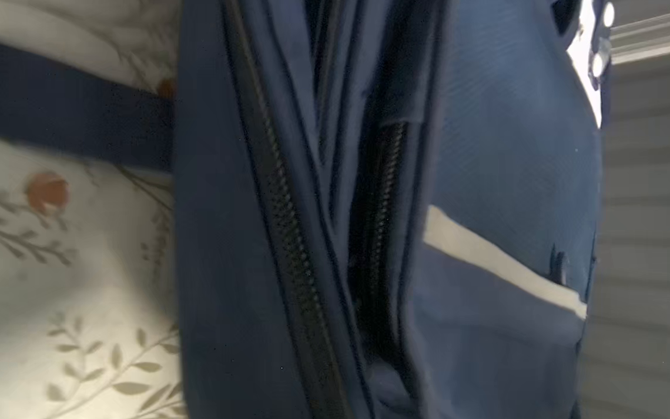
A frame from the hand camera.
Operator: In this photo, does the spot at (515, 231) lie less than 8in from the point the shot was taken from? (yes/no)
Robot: Yes
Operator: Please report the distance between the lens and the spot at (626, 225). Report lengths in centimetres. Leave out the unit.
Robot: 61.2
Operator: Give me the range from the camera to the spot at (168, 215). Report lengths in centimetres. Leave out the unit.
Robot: 14.2
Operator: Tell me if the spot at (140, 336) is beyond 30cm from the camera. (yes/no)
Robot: No
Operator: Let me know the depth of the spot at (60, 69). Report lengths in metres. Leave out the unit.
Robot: 0.114
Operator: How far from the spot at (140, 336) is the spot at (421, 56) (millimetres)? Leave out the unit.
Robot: 124
